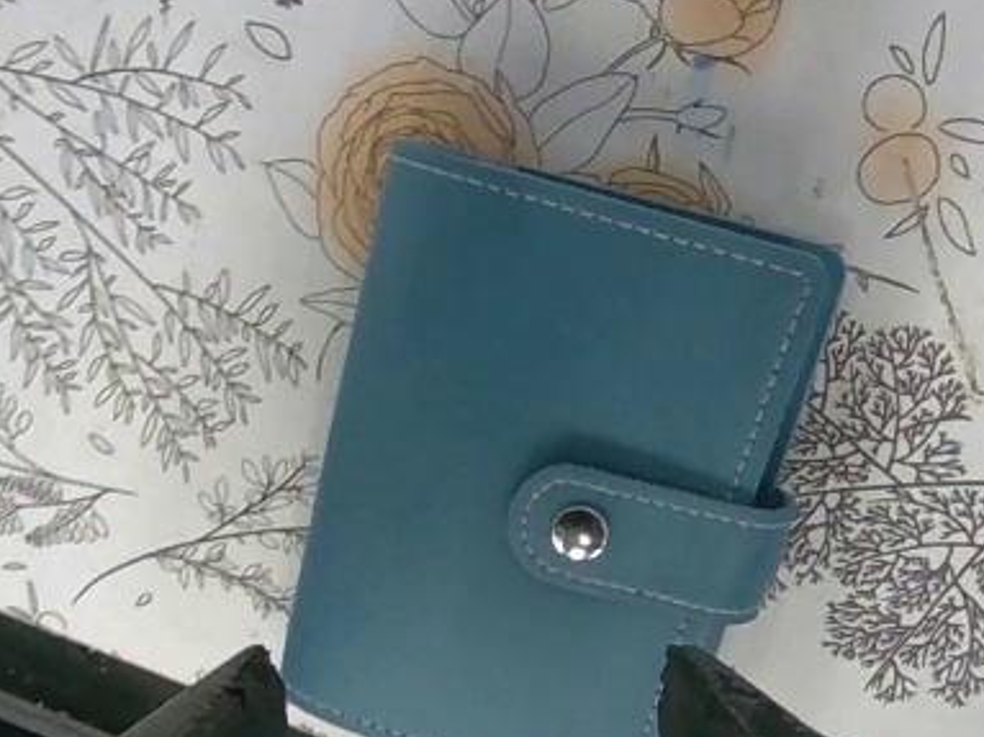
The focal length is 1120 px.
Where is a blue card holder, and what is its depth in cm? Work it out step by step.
Location: (592, 329)
Opposite edges: (328, 431), (782, 546)
Size in pixels = √((782 − 328)² + (546 − 431)²) = 468 px
Real size ≈ 7.9 cm
Depth = focal length × real size ÷ size in pixels = 1120 × 7.9 ÷ 468 = 18.9 cm
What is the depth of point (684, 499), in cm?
18.2
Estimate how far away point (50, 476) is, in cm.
22.8
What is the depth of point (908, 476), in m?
0.194
